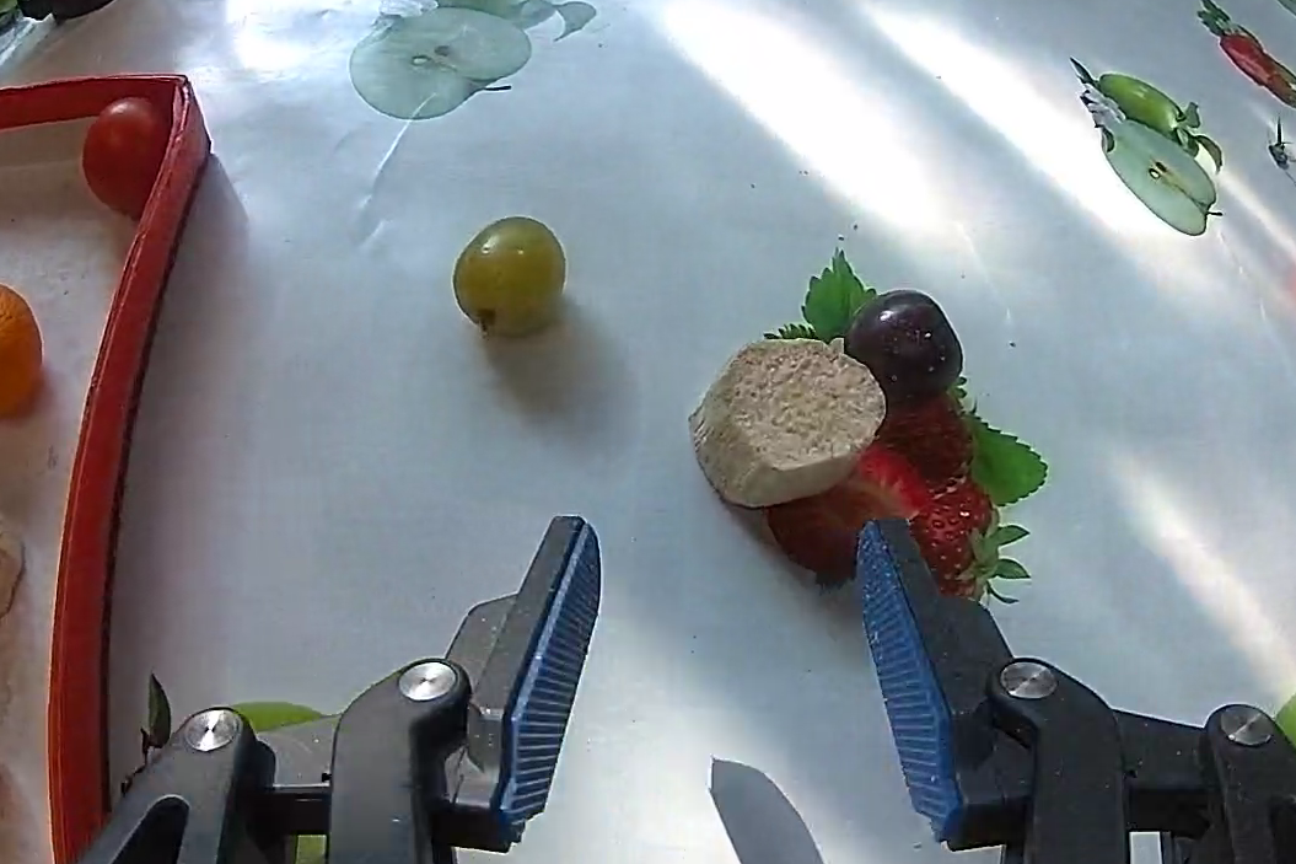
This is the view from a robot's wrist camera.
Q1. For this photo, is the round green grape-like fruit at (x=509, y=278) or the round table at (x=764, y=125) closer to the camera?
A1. the round green grape-like fruit

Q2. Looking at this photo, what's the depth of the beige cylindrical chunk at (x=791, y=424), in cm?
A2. 14.8 centimetres

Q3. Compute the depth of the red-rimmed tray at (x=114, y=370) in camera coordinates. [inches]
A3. 5.1 inches

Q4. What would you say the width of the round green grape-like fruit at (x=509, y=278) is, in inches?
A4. 1.0 inches

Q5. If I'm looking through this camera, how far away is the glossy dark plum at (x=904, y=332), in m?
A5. 0.170 metres

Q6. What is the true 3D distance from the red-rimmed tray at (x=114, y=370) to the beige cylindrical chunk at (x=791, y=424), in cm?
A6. 15.2 centimetres

